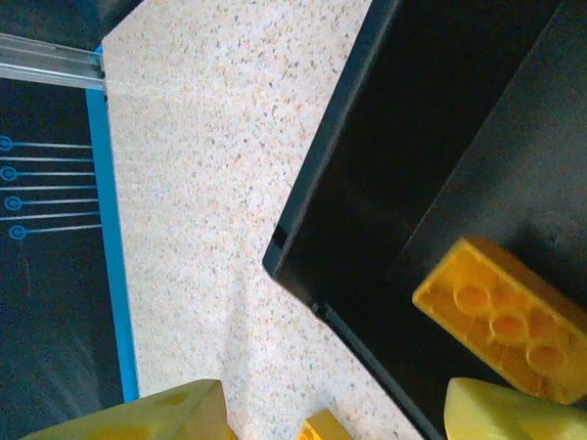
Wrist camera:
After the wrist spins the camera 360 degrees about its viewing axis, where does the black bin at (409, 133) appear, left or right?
Right.

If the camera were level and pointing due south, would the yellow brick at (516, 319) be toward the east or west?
West.

